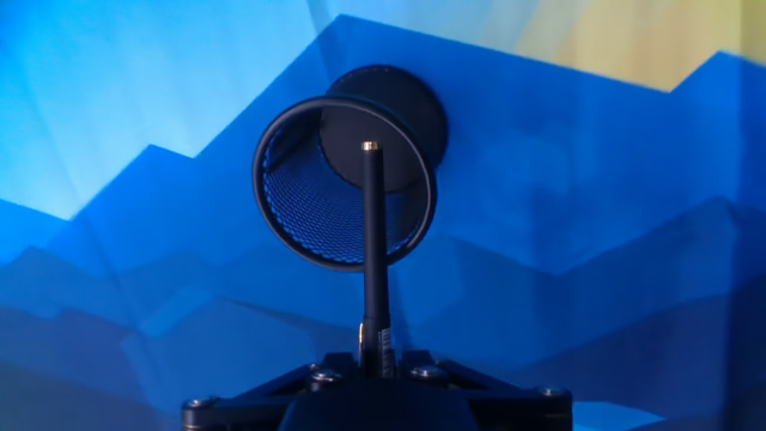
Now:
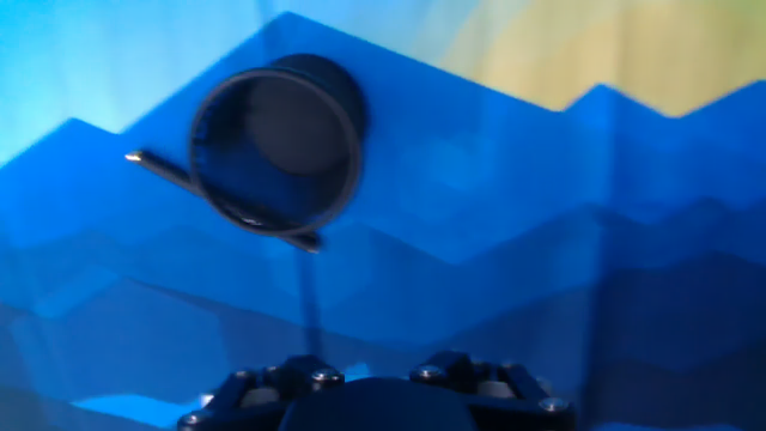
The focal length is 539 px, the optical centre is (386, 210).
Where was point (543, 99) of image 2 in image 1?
[652, 78]
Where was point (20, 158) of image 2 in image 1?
[110, 189]
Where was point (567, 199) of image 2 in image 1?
[686, 192]
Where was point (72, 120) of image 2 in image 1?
[151, 147]
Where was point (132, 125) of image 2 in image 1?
[205, 148]
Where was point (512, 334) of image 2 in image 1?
[627, 346]
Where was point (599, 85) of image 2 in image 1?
[718, 54]
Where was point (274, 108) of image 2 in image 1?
[341, 119]
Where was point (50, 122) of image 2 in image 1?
[133, 153]
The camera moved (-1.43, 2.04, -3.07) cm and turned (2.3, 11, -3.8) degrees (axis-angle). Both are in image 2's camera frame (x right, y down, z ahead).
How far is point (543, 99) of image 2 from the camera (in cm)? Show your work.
In image 1: (652, 78)
Lens distortion: small
With the camera's turn undone = (652, 78) rotated by (-2.3, -11, 3.8) degrees = (538, 122)
Parallax in y = 122 - 99 = 23 px
Pixels from centre = 122 - 210 = -88 px
Depth = (focal length * move down - pixels from centre * move ahead) / parallax = (539 * 2.04 - (-88) * (-3.07)) / 23 = (1099.56 - 270.16) / 23 = 829.4 / 23 = 36.1 cm
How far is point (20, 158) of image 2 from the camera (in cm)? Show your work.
In image 1: (110, 189)
Lens distortion: small
With the camera's turn undone = (110, 189) rotated by (-2.3, -11, 3.8) degrees = (-35, 185)
Parallax in x = -35 - 20 = -55 px
Pixels from centre = -35 - 386 = -421 px
Depth = (focal length * move right - pixels from centre * move ahead) / parallax = (539 * (-1.43) - (-421) * (-3.07)) / (-55) = (-770.77 - 1292.47) / (-55) = -2063.24 / (-55) = 37.5 cm
